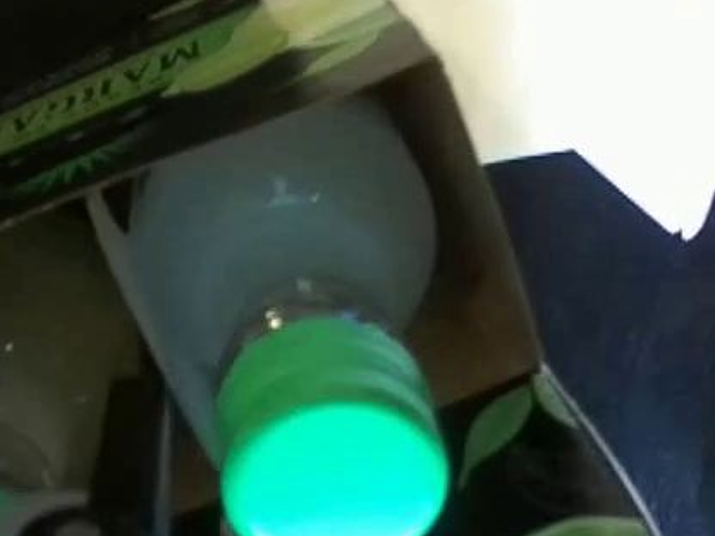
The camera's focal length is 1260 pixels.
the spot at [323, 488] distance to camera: 5.7 in.
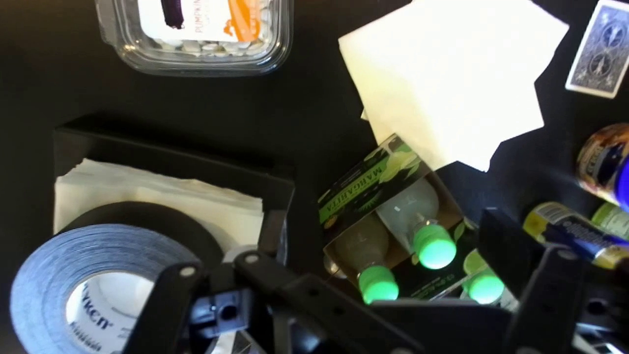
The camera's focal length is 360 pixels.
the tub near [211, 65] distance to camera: 12.0 in.
